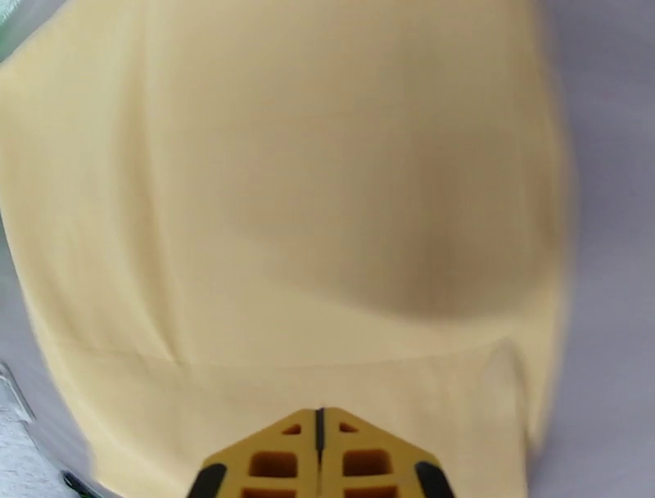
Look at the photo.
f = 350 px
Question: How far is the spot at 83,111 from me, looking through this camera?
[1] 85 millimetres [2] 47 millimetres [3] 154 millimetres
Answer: [3]

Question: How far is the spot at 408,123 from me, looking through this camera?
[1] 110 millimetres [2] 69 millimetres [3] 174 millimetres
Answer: [1]

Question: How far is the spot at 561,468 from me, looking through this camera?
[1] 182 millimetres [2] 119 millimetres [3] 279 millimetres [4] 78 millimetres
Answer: [2]

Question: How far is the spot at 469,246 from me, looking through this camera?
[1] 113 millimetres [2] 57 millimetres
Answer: [1]

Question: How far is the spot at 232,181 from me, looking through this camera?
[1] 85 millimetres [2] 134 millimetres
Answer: [2]

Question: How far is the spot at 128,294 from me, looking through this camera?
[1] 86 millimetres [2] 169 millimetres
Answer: [2]

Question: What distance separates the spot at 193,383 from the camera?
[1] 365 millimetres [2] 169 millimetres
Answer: [2]

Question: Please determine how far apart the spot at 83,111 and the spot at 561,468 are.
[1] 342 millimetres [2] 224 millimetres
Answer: [1]

